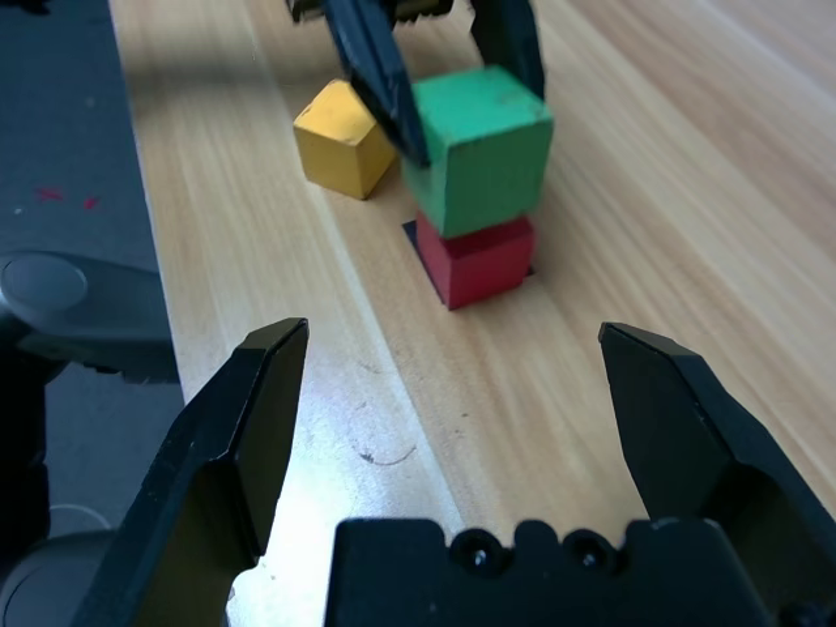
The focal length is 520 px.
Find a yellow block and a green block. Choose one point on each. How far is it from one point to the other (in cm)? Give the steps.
Yellow block: pixel (346, 153), depth ≈ 25.2 cm
Green block: pixel (489, 127), depth ≈ 16.3 cm
Offset across the image ≈ 6.0 cm
Depth offset = 25.2 - 16.3 = 8.9 cm
Straight-line distance = sqrt(offset across the image^2 + depth offset^2) = sqrt(6.0^2 + 8.9^2) = 10.7 cm
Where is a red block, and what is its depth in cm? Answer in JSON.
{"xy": [474, 267], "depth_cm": 21.8}
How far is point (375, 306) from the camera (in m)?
0.24
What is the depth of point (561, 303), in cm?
24.0
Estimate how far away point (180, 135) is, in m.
0.31
